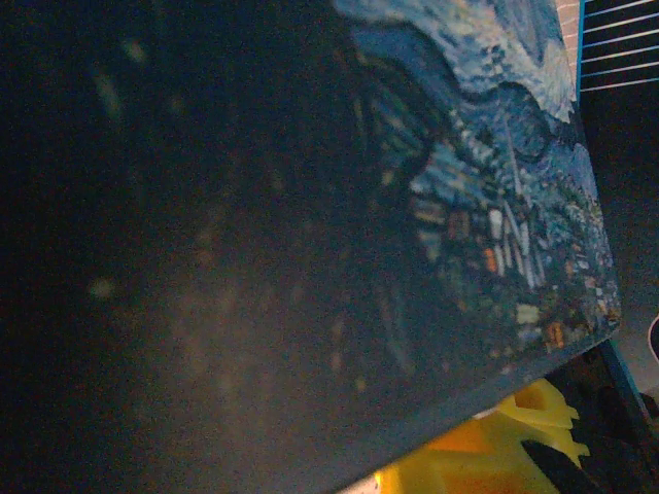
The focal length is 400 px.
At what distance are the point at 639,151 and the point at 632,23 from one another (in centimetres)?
15.7

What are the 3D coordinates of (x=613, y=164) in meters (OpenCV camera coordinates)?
(0.379, -0.110, 0.529)

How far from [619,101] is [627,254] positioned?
0.663ft

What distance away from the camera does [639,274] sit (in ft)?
1.735

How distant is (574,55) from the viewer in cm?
48.1

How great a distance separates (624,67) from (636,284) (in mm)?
283

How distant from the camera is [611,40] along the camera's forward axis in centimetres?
50.9

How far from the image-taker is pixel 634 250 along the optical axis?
52.9cm

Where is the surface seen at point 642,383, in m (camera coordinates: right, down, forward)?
(0.433, 0.190, 0.549)

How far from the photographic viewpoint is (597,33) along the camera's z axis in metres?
0.516

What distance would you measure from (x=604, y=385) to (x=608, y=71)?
543mm

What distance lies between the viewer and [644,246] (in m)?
0.521

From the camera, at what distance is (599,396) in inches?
5.15

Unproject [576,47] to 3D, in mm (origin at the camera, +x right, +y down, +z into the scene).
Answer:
(298, -240, 479)

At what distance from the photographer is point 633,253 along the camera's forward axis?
530 mm

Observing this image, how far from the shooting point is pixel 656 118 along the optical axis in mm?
491
